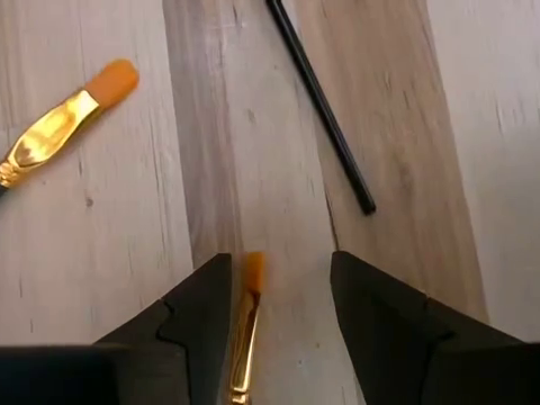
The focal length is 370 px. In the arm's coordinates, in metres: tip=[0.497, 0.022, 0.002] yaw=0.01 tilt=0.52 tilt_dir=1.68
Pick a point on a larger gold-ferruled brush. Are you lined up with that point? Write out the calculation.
Larger gold-ferruled brush: at (54, 124)
Going straight down, the gripper lands at: (286, 264)
Gap right in the picture ≈ -0.074 m
Gap up in the picture ≈ 0.044 m
Picture right, in the arm's axes = (cos(yaw), sin(yaw)) = (cos(0.01), sin(0.01)) = (1.000, 0.010)
Picture up, in the arm's axes = (-sin(yaw), cos(yaw)) = (-0.010, 1.000)
Move = gap right × picture right + gap up × picture up = -0.074 × (1.000, 0.010) + 0.044 × (-0.010, 1.000) = (-0.074, 0.043) m
Target = tip + move = (0.497, 0.022) + (-0.074, 0.043) = (0.423, 0.065) m
Length of the move = √((-0.074)² + 0.043²) = 0.086 m
Lined up (within 0.02 m)? 0.086 ≥ 0.02, so no
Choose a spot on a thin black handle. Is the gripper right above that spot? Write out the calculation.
Thin black handle: at (318, 101)
Going straight down, the gripper lands at: (286, 264)
Gap right in the picture ≈ 0.011 m
Gap up in the picture ≈ 0.052 m
Picture right, in the arm's axes = (cos(yaw), sin(yaw)) = (cos(0.01), sin(0.01)) = (1.000, 0.010)
Picture up, in the arm's axes = (-sin(yaw), cos(yaw)) = (-0.010, 1.000)
Move = gap right × picture right + gap up × picture up = 0.011 × (1.000, 0.010) + 0.052 × (-0.010, 1.000) = (0.010, 0.052) m
Target = tip + move = (0.497, 0.022) + (0.010, 0.052) = (0.507, 0.074) m
Length of the move = √(0.010² + 0.052²) = 0.053 m
Lined up (within 0.02 m)? 0.053 ≥ 0.02, so no
